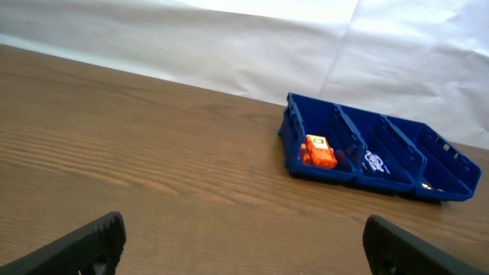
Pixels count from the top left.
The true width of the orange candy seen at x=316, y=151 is 51 millimeters.
